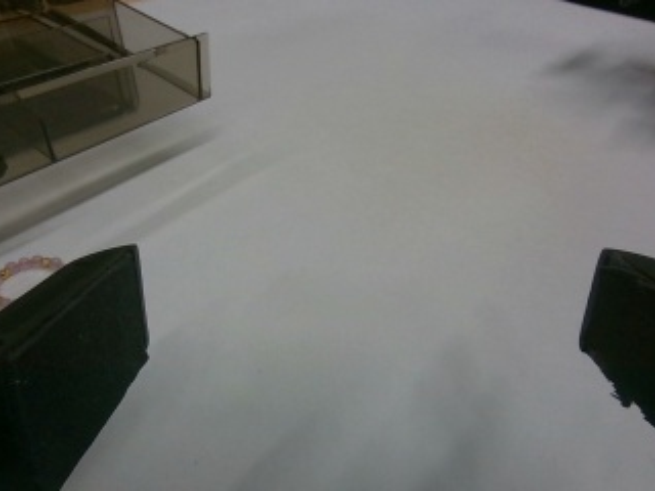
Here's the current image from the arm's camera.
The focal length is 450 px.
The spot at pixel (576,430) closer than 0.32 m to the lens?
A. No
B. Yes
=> B.
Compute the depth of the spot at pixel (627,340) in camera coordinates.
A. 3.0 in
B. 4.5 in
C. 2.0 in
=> A.
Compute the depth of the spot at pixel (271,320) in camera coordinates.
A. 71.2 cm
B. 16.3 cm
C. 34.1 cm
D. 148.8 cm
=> B.
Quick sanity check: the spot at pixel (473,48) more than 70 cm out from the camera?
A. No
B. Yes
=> A.
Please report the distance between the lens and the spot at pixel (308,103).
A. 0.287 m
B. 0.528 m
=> A.
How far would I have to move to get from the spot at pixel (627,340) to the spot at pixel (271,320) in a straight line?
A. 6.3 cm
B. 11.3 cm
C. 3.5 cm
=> B.
